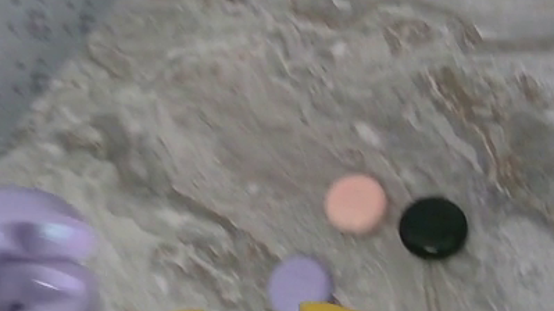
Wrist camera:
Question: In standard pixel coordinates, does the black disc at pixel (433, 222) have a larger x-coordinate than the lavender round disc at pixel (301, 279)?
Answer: yes

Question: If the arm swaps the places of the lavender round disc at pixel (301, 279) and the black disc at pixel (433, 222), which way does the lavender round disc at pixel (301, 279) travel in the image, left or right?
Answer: right

